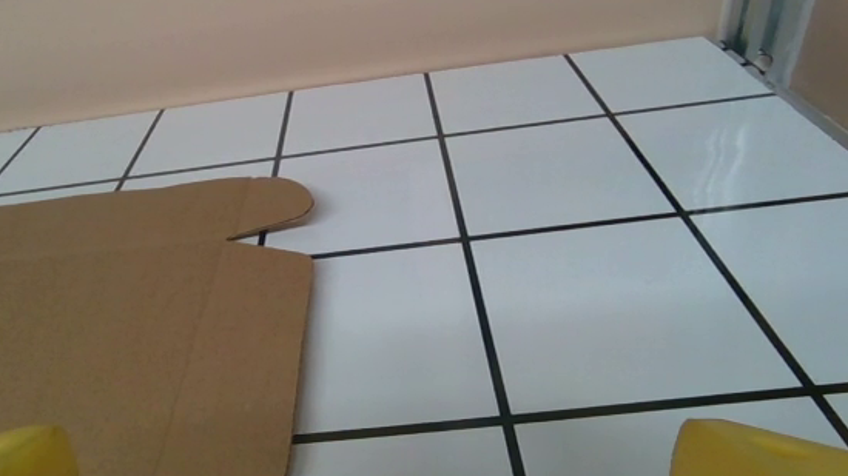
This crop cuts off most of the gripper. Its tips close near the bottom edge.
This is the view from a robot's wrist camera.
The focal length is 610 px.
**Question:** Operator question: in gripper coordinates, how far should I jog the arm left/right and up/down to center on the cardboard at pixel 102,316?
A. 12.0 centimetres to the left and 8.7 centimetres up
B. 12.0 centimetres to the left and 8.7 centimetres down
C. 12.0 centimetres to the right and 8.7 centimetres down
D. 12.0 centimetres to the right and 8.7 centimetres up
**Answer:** B. 12.0 centimetres to the left and 8.7 centimetres down

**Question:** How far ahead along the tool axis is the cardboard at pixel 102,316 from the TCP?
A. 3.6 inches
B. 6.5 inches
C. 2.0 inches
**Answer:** B. 6.5 inches

